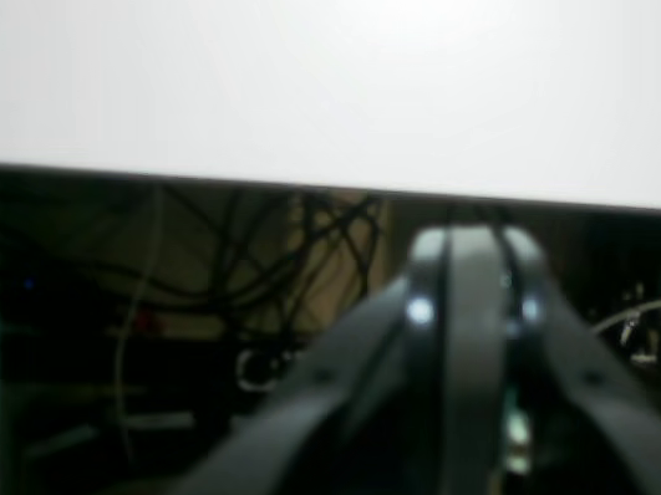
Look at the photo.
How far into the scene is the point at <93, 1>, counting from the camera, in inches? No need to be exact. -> 7 inches
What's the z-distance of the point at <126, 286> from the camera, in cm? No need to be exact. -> 98 centimetres
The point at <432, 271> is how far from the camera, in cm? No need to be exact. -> 10 centimetres
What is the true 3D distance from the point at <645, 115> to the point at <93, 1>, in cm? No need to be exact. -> 12 centimetres
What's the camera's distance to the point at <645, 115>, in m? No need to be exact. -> 0.14 metres
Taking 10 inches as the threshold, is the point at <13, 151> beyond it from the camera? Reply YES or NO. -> NO
